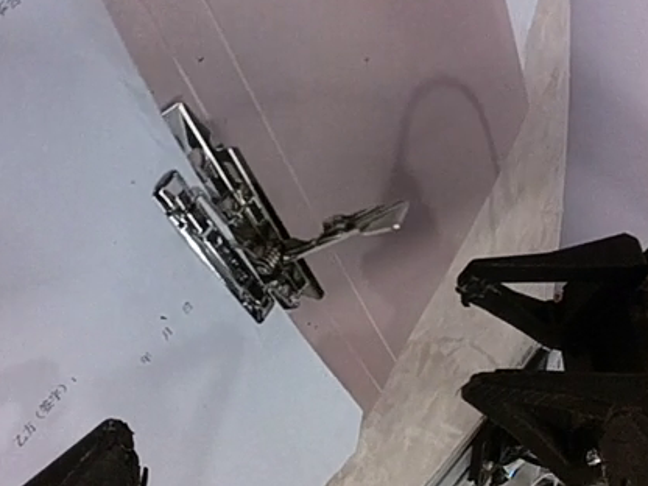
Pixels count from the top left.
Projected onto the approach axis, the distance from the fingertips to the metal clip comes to 8.9 cm.
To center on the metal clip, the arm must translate left.
